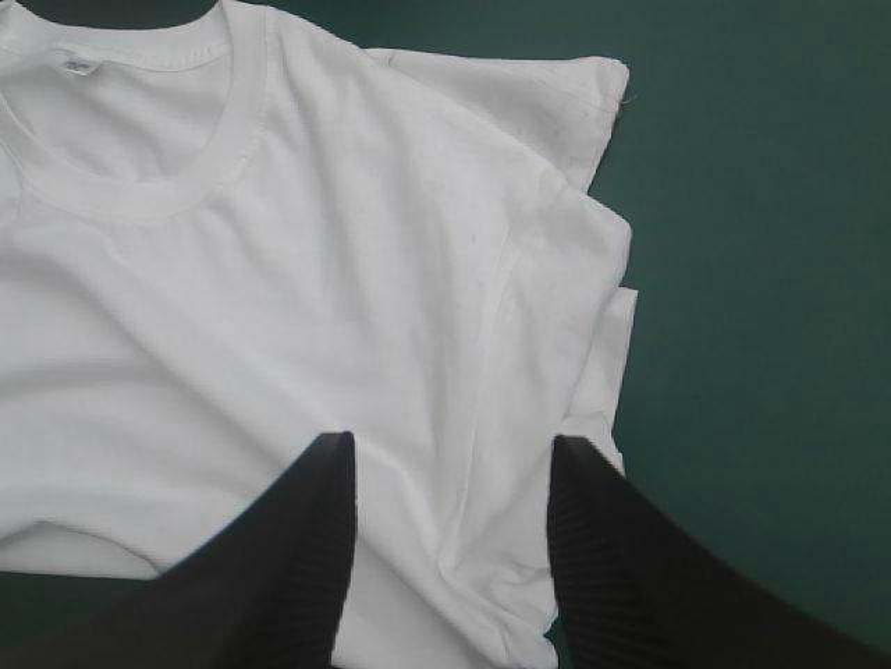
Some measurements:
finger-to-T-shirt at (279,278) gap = 0.245 m
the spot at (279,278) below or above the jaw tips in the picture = above
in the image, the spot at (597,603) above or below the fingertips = below
